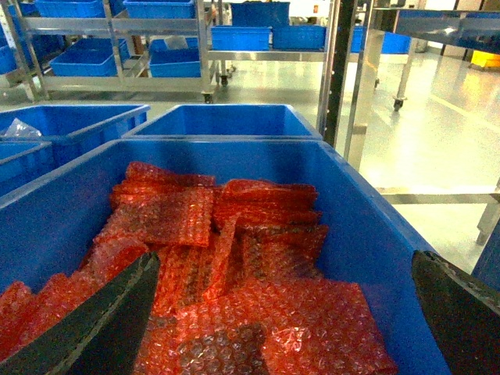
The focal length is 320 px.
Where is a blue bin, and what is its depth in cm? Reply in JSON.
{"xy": [198, 121], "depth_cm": 95.3}
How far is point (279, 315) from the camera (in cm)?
23.6
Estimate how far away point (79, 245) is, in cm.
36.6
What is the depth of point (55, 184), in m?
0.333
